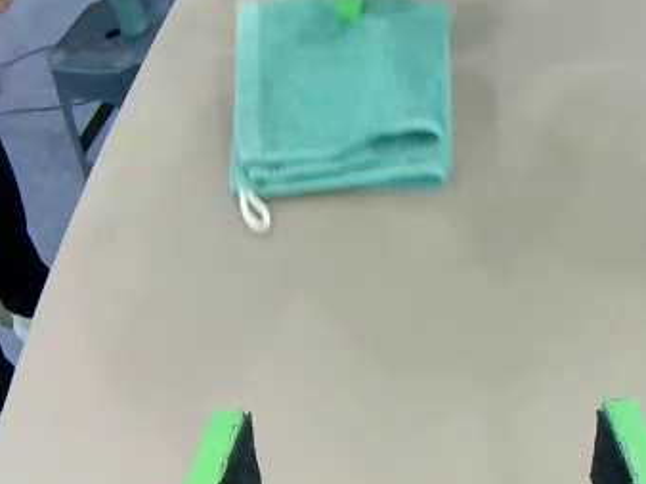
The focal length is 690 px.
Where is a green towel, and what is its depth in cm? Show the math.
Location: (343, 104)
Edge pixels: (236, 112), (450, 112)
Size in pixels = 450 − 236 = 214 px
True size ≈ 16.6 cm
Distance = focal length × true size ÷ size in pixels = 690 × 16.6 ÷ 214 = 53.5 cm
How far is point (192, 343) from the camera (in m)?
0.443
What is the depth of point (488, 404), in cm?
41.7
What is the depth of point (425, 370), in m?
0.431
